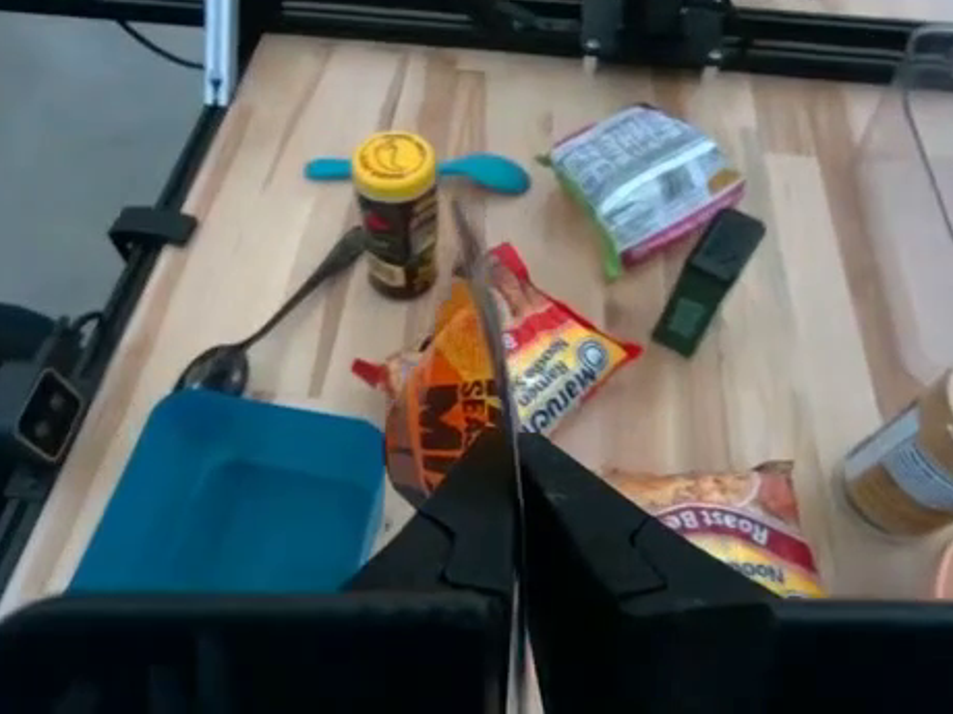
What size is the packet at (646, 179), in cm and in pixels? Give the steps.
Real size ≈ 10.5 cm
Edges: (609, 118), (681, 237)
Apparent size = √((681 - 609)² + (237 - 118)²) = 139 px
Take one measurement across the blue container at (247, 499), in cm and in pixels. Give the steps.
Real size ≈ 13.8 cm
Edges: (117, 491), (382, 491)
Apparent size = 382 - 117 = 265 px
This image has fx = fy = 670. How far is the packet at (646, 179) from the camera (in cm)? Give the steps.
Distance from the camera = focal length × real size / apparent size = 670 × 10.5 / 139 = 50.6 cm
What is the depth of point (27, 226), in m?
1.598
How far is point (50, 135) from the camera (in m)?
1.782
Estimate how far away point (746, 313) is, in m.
0.467
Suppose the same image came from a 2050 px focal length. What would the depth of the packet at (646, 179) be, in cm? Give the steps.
Distance from the camera = focal length × real size / apparent size = 2050 × 10.5 / 139 = 154.9 cm
